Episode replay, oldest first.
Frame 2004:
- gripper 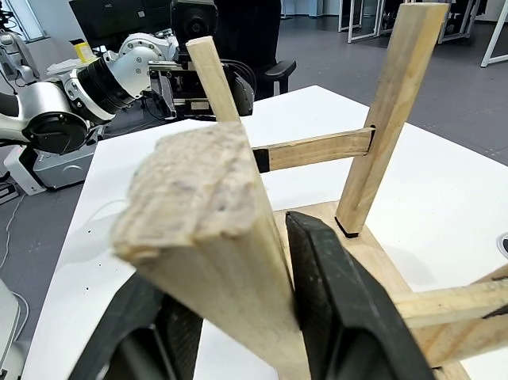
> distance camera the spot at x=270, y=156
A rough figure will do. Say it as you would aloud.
One hundred eighty-nine millimetres
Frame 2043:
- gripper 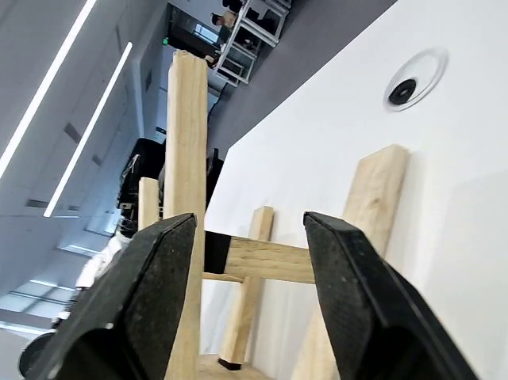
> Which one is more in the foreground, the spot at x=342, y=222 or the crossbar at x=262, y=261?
The spot at x=342, y=222
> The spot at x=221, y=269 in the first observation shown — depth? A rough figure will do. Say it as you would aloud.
Fifty-five millimetres
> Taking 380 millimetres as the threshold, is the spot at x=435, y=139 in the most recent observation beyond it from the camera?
No
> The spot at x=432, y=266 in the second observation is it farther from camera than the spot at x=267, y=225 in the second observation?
No
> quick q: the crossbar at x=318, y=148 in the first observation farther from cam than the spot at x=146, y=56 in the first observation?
No
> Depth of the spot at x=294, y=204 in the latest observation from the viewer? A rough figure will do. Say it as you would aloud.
Three hundred fifty-seven millimetres
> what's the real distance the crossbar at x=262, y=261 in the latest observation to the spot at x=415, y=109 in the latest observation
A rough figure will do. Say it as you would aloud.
Two hundred one millimetres
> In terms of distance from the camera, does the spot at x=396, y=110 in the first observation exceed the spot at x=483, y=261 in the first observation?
No
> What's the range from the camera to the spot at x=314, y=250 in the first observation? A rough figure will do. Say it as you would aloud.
Sixty-six millimetres
